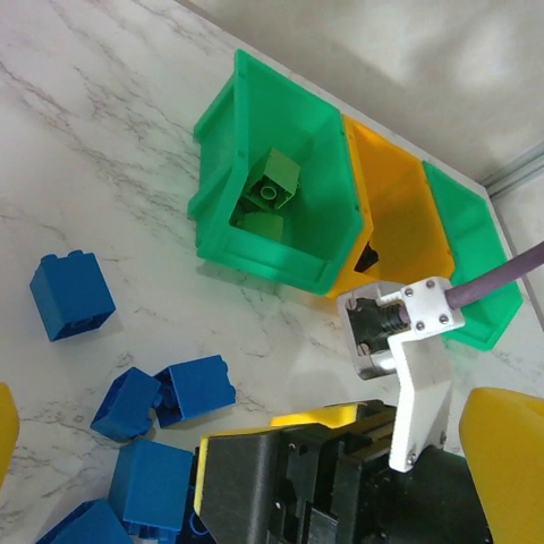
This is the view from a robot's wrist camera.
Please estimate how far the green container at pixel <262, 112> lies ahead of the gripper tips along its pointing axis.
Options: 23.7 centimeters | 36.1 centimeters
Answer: 36.1 centimeters
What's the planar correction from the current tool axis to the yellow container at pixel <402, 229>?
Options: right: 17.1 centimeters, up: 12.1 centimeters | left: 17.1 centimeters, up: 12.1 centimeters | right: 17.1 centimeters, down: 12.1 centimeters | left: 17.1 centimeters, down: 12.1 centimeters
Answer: right: 17.1 centimeters, down: 12.1 centimeters
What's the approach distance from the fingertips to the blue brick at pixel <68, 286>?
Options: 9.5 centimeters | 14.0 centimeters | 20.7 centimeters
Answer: 14.0 centimeters
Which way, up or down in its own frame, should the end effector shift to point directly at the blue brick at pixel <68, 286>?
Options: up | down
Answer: down
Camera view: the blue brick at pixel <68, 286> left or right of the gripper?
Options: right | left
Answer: left
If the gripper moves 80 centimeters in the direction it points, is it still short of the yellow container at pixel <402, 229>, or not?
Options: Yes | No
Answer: No
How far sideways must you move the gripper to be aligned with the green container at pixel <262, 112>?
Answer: Right: 1.8 centimeters.
